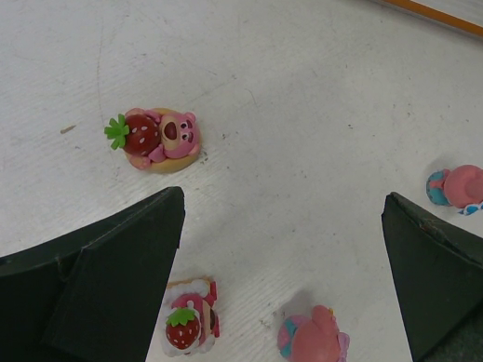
Turning the camera which way, left or right, would fail to move the strawberry toy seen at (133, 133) toward the centre of the frame?
[A] right
[B] left
A
If you had to nudge the strawberry toy out of the gripper's reach, which direction, right or left, in the camera frame would you nudge it?
[A] left
[B] right
A
If you cropped rows off the top of the photo one at a time, which of the pink figurine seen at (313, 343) or the strawberry toy would disappear first?
[A] the pink figurine
[B] the strawberry toy
B
